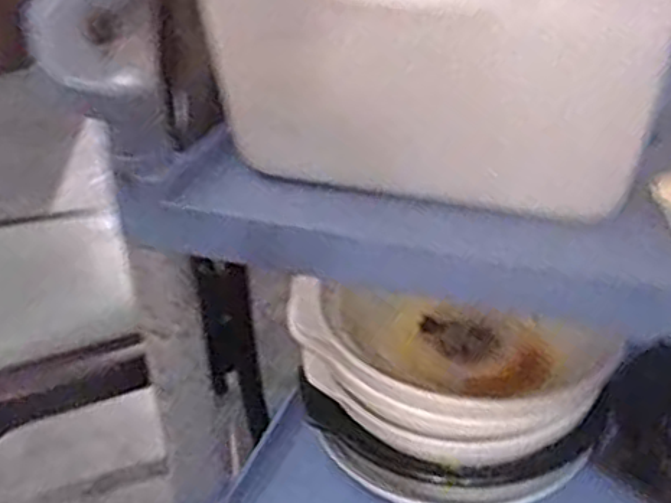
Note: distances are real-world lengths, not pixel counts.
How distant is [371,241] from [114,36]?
9.53 inches

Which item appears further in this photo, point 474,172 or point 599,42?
point 474,172

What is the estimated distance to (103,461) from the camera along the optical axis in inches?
64.92

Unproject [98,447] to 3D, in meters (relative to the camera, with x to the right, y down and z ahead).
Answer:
(-0.439, 0.367, 1.665)

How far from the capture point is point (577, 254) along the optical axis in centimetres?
58.3

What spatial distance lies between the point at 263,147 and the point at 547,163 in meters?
0.22

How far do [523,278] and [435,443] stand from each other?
0.818 ft

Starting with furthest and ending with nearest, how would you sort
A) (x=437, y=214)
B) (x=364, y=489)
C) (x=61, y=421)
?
(x=61, y=421)
(x=364, y=489)
(x=437, y=214)

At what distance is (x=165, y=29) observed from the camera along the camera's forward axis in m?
0.66

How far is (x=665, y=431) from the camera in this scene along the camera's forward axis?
78.3cm

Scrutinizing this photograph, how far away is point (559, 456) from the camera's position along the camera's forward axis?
825 mm

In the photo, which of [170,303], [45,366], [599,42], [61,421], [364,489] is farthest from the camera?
[61,421]

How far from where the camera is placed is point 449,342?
866 mm

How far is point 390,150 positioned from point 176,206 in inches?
6.29

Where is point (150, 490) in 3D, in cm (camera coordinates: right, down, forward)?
(-30.4, 39.7, 146.6)

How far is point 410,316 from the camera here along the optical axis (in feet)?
2.92

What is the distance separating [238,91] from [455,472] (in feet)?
1.28

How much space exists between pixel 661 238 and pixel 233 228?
30.2 centimetres

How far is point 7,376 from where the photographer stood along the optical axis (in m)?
1.16

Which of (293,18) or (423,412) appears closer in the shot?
(293,18)

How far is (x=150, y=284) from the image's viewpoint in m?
0.70

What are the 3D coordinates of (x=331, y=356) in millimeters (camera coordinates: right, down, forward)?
(-3, 95, 784)
